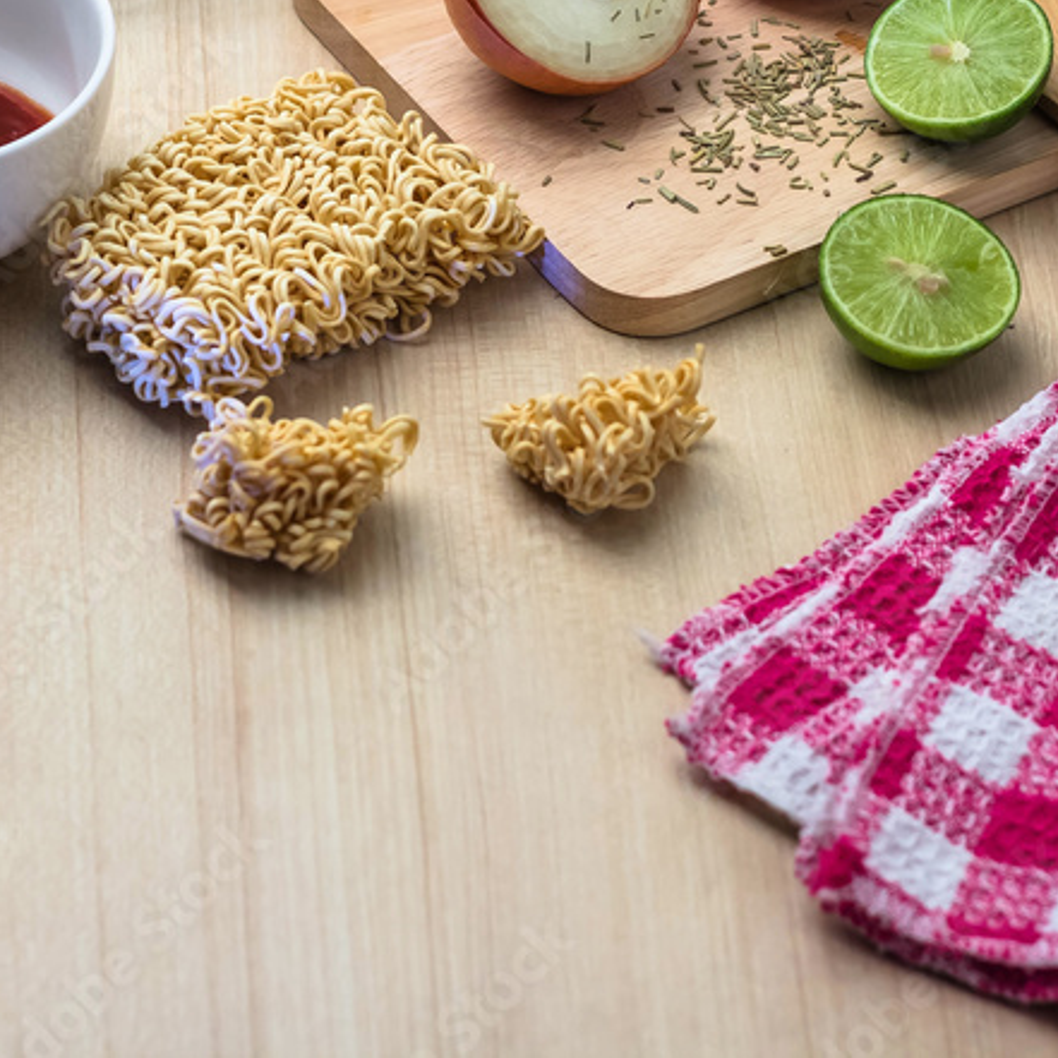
distance camera the green lime half at (917, 281)
Roughly is fine. Write numbers in words.
Seventy centimetres

I need to know: is point (207, 363) over 100 centimetres from the camera?
No

Is the dried instant noodle block at (279, 293) less than 100 centimetres from the camera?
Yes

Less than 29 centimetres between the lens and point (838, 812)?
No

Find the distance between point (711, 723) and the camera. Roughly is fine. Write numbers in words.
Sixty-four centimetres

What is the true 3D distance from the dried instant noodle block at (279, 293) to the green lime half at (917, 281)? Roughly is fine. Write numbers in words.
Fourteen centimetres

